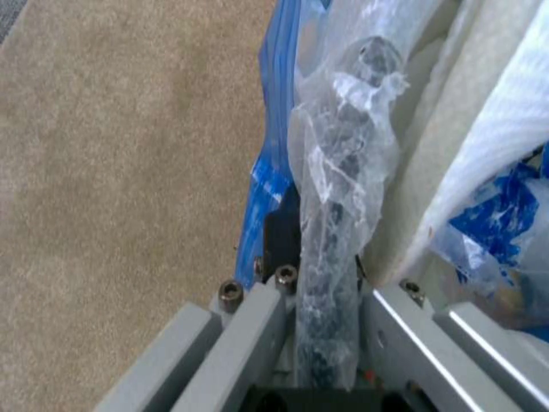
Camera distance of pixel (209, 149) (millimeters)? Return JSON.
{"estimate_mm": 414}
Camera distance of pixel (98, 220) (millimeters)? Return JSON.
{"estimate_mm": 376}
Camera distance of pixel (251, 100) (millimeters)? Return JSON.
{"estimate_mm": 436}
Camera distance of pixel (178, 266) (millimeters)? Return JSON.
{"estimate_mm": 376}
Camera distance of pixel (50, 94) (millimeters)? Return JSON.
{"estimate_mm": 403}
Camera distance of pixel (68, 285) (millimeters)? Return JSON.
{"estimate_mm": 357}
